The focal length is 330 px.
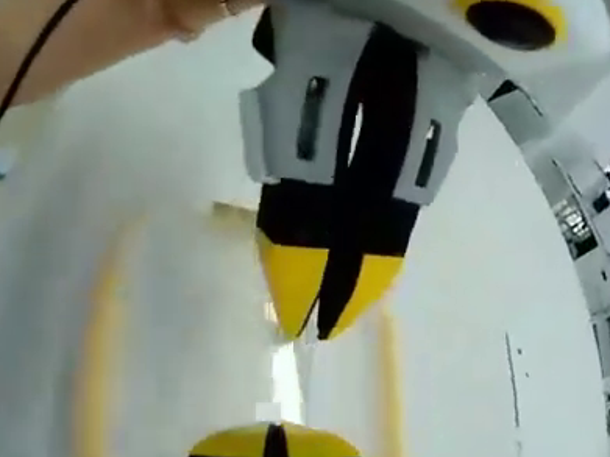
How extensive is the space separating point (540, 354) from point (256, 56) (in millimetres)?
635

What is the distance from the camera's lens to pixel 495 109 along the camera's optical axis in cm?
154.1

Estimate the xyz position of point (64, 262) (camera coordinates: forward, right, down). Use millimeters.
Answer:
(177, -160, 17)

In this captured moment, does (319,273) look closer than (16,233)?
Yes

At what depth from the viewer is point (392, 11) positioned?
7.8 centimetres

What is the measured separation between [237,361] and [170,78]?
32.0 cm

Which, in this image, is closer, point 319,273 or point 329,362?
point 319,273

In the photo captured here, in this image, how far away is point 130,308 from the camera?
184 millimetres

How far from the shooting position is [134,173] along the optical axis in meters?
0.24

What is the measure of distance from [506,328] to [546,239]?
1.585 feet

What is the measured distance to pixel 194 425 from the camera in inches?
6.36

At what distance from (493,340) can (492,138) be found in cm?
77.0

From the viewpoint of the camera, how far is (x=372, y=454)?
0.20 m

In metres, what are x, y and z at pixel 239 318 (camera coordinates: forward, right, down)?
(0.215, -0.045, 0.061)

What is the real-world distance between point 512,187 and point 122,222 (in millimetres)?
828

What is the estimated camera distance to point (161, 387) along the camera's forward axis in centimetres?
16.6

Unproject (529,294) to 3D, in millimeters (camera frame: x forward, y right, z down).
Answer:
(464, 392, 94)

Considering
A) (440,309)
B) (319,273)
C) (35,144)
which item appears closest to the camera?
(319,273)

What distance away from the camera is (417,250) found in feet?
1.16

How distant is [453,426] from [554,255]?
66.5 centimetres

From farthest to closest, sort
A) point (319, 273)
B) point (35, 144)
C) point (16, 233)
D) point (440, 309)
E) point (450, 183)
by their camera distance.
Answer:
1. point (450, 183)
2. point (440, 309)
3. point (35, 144)
4. point (16, 233)
5. point (319, 273)

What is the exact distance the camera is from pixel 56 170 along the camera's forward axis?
8.26 inches

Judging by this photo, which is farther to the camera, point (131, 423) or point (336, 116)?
point (131, 423)
